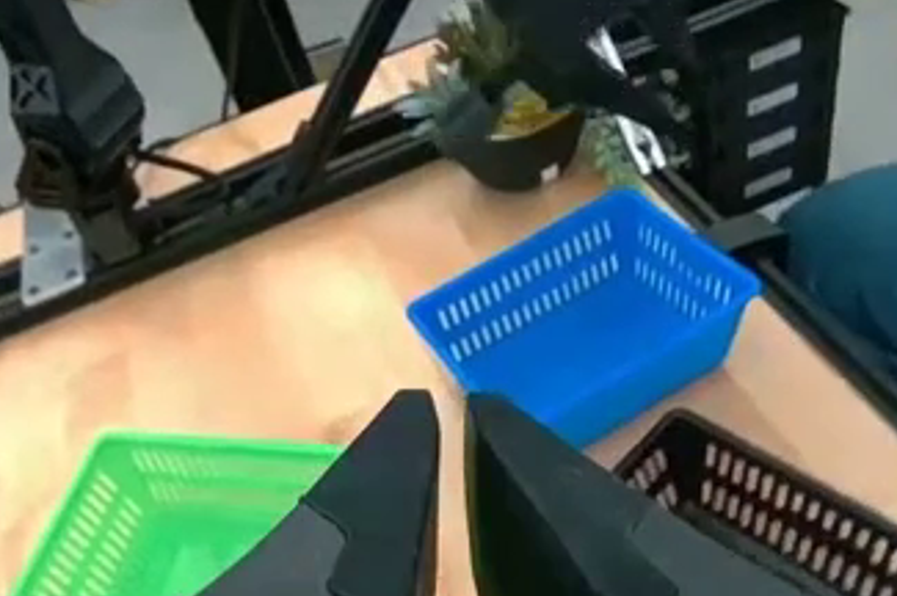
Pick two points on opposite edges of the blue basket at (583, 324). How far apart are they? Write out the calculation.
Real size ~ 15.0 cm
Edges: (474, 390), (709, 246)
Apparent size = sqrt((709 - 474)**2 + (390 - 246)**2) = 276 px
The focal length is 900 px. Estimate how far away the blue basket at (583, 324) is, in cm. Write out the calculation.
Distance from the camera = focal length * real size / apparent size = 900 * 15.0 / 276 = 48.9 cm
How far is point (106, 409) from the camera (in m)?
0.588
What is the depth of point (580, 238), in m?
0.525
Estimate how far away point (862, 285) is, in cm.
62.1
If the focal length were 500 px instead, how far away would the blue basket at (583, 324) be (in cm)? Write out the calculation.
Distance from the camera = focal length * real size / apparent size = 500 * 15.0 / 276 = 27.2 cm
